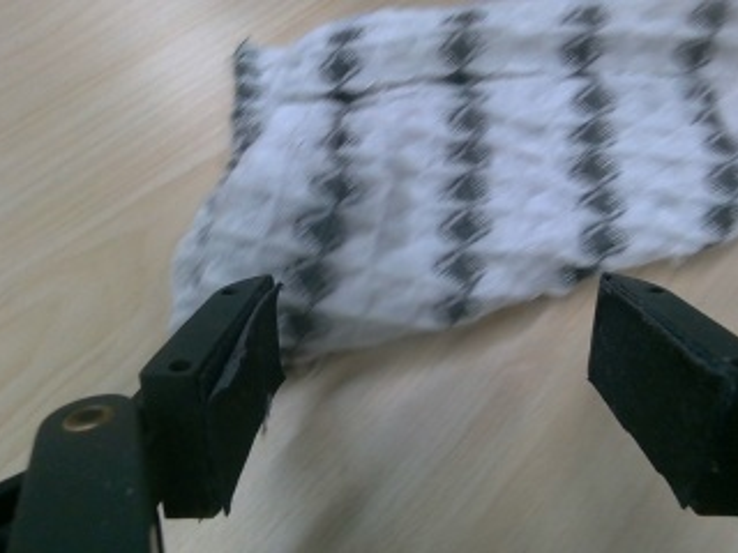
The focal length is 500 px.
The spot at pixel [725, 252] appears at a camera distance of 139 mm.
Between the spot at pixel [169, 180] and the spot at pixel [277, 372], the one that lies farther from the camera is the spot at pixel [169, 180].
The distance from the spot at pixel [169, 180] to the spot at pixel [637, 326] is 144 mm.
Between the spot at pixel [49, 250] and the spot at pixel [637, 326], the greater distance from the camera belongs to the spot at pixel [49, 250].
